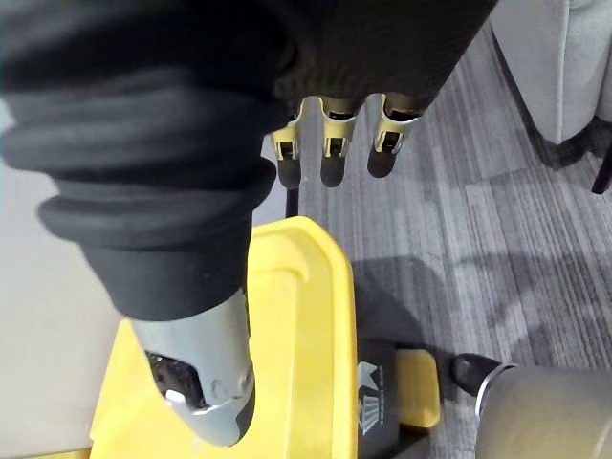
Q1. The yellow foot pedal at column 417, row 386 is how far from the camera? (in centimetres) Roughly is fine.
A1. Its depth is about 51cm.

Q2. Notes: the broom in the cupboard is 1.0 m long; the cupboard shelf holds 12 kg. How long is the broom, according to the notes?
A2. The broom is 1.0 m long.

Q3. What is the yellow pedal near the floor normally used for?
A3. It is pressed with a foot to open the lid of the bin.

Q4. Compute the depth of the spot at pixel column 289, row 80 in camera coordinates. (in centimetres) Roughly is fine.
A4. I'd estimate 7cm.

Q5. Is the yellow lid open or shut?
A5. Shut

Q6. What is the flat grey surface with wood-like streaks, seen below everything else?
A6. Floor

